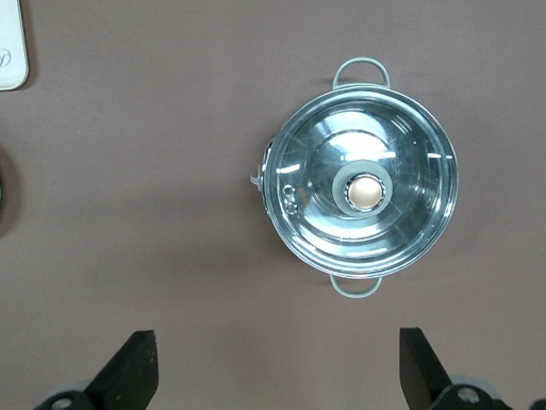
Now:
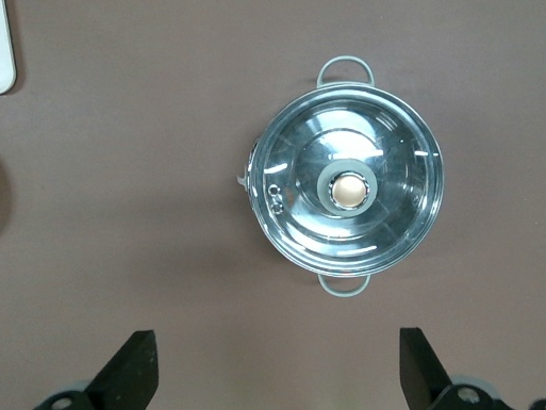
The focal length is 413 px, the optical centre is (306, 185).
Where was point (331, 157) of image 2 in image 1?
[343, 158]
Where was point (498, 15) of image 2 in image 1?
[513, 19]
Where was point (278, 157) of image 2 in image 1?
[292, 157]
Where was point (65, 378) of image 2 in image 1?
[72, 375]
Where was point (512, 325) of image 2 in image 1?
[520, 328]
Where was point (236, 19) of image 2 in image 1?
[251, 18]
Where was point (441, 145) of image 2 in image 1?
[455, 147]
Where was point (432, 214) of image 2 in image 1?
[446, 217]
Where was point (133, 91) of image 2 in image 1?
[146, 88]
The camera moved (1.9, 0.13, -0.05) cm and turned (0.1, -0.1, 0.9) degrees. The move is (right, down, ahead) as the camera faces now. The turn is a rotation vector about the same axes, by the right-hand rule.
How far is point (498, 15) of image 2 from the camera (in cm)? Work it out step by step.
Match in image 1: (513, 19)
Lens distortion: small
With the camera's turn undone = (513, 19) rotated by (-0.1, 0.1, -0.9) degrees = (511, 16)
Disparity in x = 511 - 498 = 13 px
Pixels from centre = 511 - 306 = 205 px
Depth = (focal length * move right - pixels from centre * move ahead) / disparity = (413 * 1.9 - 205 * (-0.05)) / 13 = (784.7 - (-10.25)) / 13 = 794.95 / 13 = 61.2 cm
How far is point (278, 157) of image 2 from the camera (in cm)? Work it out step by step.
Match in image 1: (292, 157)
Lens distortion: small
With the camera's turn undone = (292, 157) rotated by (-0.1, 0.1, -0.9) degrees = (292, 158)
Disparity in x = 292 - 278 = 14 px
Pixels from centre = 292 - 306 = -14 px
Depth = (focal length * move right - pixels from centre * move ahead) / disparity = (413 * 1.9 - (-14) * (-0.05)) / 14 = (784.7 - 0.7) / 14 = 784 / 14 = 56.0 cm
